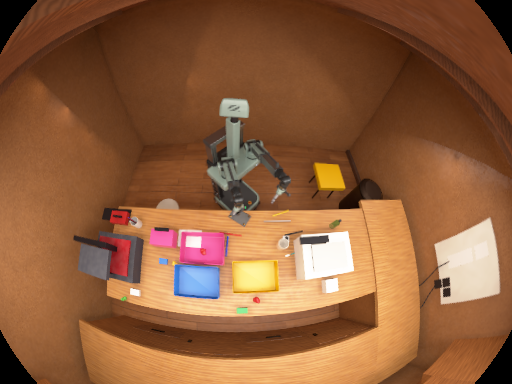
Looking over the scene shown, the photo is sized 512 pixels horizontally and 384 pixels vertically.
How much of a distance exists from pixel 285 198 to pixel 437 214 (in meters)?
2.315

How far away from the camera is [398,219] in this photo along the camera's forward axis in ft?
5.689

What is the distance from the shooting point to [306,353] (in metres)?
1.024

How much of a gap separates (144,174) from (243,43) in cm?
265.4

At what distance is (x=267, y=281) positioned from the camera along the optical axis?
1348mm

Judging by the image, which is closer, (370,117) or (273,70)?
(273,70)

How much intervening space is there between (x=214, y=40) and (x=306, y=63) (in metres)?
1.223

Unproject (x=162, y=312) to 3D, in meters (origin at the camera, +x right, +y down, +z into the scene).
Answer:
(-1.291, 1.664, 1.777)

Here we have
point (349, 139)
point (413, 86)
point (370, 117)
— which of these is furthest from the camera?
point (349, 139)

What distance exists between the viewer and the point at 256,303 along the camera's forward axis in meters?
1.253

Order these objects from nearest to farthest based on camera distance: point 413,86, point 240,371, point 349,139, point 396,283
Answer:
point 240,371 → point 396,283 → point 413,86 → point 349,139

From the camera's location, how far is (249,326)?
1848 millimetres

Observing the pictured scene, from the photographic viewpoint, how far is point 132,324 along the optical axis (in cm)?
137.6

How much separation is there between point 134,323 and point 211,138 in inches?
98.35

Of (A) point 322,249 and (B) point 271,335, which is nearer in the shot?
(A) point 322,249

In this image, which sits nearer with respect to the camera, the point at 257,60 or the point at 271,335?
the point at 271,335

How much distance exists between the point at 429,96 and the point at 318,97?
1729mm

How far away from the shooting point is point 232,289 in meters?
1.292

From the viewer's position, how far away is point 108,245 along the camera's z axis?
3.393ft

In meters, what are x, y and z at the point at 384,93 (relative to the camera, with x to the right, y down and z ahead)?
(2.162, -1.657, 2.058)

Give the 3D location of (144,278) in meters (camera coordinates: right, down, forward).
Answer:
(-1.002, 0.777, 1.219)

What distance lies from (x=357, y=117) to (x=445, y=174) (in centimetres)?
186.8

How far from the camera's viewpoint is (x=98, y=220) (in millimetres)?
1735
